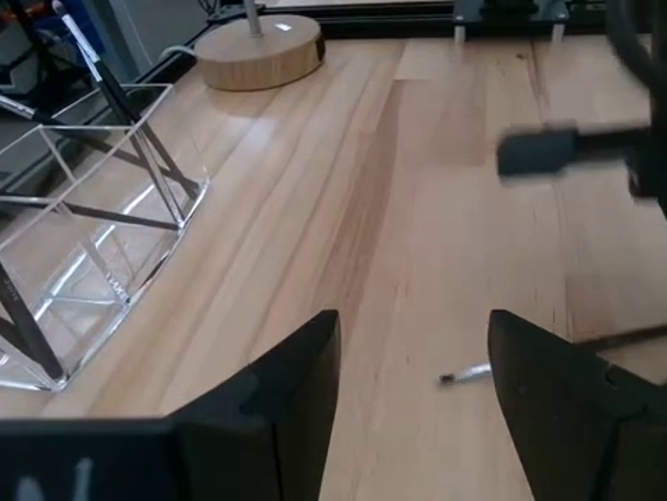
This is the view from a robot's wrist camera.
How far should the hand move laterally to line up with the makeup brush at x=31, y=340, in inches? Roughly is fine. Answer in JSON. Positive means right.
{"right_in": -7}
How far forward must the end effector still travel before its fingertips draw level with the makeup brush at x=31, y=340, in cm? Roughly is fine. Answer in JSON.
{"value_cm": 9}
